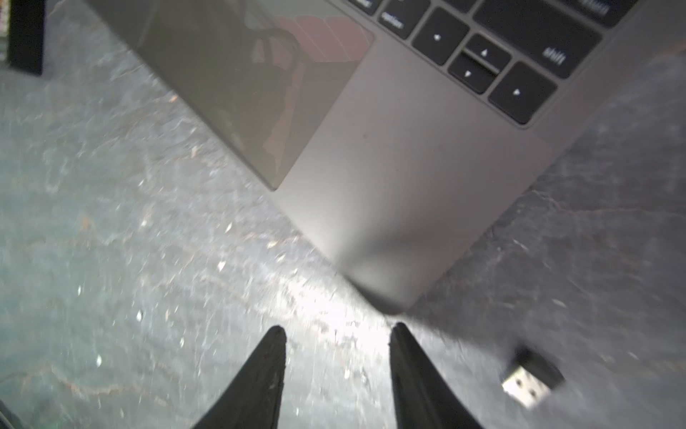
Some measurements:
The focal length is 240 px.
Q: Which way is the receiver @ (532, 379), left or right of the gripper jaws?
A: right
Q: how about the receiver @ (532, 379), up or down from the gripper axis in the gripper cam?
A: down
